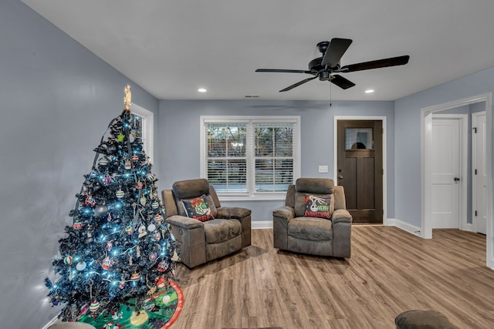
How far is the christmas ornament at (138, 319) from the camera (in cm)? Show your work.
Edges: (130, 318), (148, 318)
True size ~ 17.0 cm
Apparent size = 148 - 130 = 18 px
Focal length ~ 220 px
Depth = focal length * true size / apparent size = 220 * 17.0 / 18 = 207.8 cm
